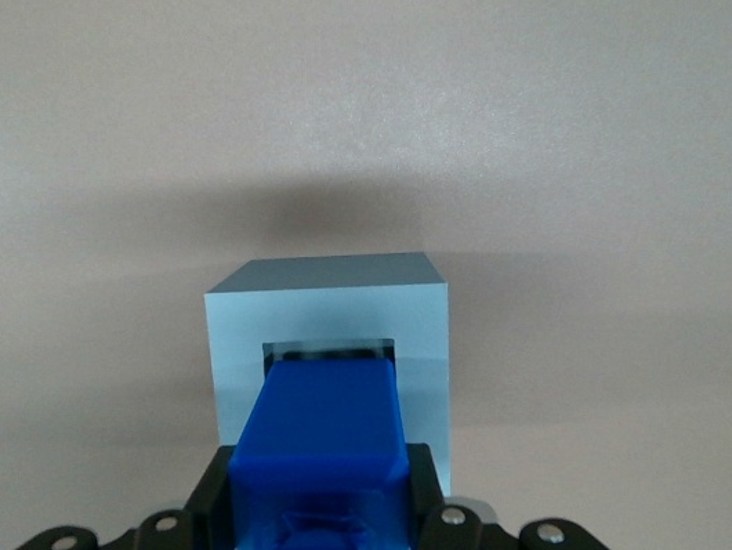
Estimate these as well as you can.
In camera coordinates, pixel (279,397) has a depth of 6.7 inches.
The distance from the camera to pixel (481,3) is 9.7 inches.
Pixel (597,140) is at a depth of 10.2 inches.
